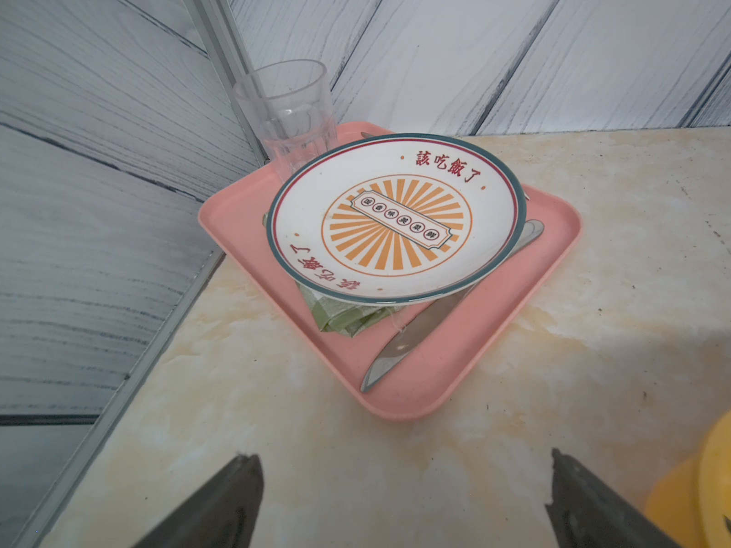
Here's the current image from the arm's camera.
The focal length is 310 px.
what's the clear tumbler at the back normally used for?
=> It's used for holding drinks.
From the viewpoint of this shot, is the knife at [418, 327] under 30cm away?
=> yes
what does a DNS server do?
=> It translates domain names into IP addresses.
Which object lies further away from the lens, pixel [573, 277] or pixel [452, 383]?
=> pixel [573, 277]
What's the distance to the plate at [394, 218] from the camera position in cm?
=> 24.8cm
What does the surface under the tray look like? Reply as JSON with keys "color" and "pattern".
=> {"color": "beige", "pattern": "mottled"}
How far is the pink tray at [456, 344] from where the picture was taken in cm?
=> 19.1cm
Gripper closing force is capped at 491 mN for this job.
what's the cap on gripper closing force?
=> 491 mN
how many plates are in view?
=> just one
